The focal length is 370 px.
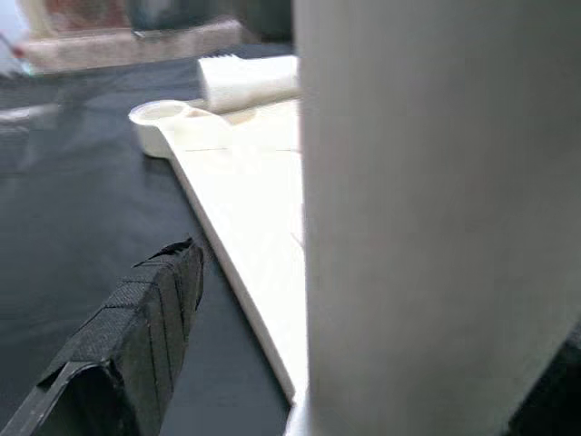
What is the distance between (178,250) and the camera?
3.95 inches

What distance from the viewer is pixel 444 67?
4.5 cm

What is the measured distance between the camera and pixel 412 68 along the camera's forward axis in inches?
1.78

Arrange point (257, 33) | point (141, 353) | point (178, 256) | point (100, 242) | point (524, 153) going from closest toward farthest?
1. point (524, 153)
2. point (141, 353)
3. point (178, 256)
4. point (100, 242)
5. point (257, 33)

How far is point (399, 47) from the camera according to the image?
0.045 metres

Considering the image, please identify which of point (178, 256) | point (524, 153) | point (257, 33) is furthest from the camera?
point (257, 33)

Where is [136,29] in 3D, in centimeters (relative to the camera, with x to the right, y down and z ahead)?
(-34.9, -41.8, 83.0)

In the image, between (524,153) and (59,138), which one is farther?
(59,138)

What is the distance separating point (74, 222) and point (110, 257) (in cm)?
6.8

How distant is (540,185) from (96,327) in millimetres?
74

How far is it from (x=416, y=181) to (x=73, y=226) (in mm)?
328

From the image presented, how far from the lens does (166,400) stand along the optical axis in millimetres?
76

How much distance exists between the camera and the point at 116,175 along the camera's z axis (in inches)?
14.85

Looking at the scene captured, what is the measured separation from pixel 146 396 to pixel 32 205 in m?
0.351

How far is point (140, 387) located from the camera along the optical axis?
0.218ft

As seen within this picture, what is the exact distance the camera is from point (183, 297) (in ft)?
0.294

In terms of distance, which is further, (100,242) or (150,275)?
(100,242)

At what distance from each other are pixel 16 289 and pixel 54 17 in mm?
788

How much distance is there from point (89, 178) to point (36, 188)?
50 mm

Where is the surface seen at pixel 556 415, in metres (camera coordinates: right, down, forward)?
(0.048, 0.036, 0.067)

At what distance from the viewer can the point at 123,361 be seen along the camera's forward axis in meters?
0.061

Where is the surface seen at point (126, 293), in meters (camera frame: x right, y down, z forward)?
(-0.033, 0.016, 0.074)

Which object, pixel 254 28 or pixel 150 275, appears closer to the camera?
pixel 150 275
